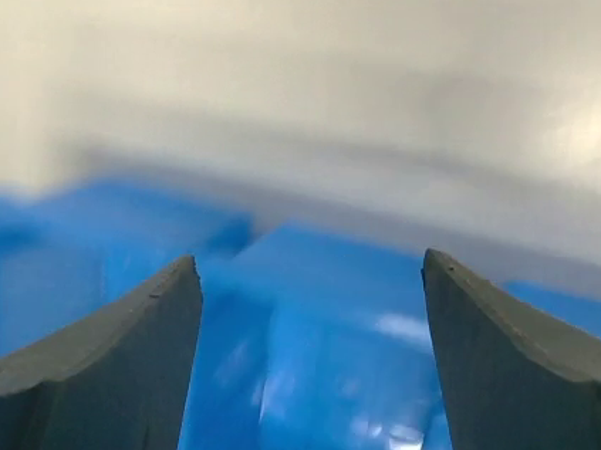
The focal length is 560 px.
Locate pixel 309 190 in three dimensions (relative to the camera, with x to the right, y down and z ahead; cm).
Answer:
(0.6, -2.3, 37.7)

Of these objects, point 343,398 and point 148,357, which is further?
point 343,398

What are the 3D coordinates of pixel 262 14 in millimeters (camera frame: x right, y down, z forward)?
(-25, -136, 352)

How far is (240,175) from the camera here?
393 millimetres

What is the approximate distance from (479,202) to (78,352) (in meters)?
0.29

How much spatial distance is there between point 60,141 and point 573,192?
1.229 ft

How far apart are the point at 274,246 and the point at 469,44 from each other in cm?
16.8

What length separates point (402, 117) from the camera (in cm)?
33.9

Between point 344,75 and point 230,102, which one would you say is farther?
point 230,102

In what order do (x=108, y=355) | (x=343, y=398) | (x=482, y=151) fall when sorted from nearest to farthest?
(x=108, y=355) < (x=482, y=151) < (x=343, y=398)

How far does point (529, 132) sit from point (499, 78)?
36 mm

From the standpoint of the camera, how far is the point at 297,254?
0.34 m

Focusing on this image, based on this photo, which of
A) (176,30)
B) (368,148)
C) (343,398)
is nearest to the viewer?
(368,148)

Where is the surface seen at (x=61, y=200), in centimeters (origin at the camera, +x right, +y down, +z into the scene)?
(-15.9, -1.6, 37.2)

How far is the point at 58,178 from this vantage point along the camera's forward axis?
45.3 centimetres

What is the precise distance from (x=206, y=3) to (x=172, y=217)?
14.5cm

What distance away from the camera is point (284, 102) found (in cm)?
36.4

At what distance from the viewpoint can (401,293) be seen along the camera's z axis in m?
0.30

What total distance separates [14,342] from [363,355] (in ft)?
0.80

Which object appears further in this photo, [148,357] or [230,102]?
[230,102]

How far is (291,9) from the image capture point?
1.128 ft

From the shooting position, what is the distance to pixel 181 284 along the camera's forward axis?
0.13 meters

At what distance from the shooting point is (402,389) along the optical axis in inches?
15.47
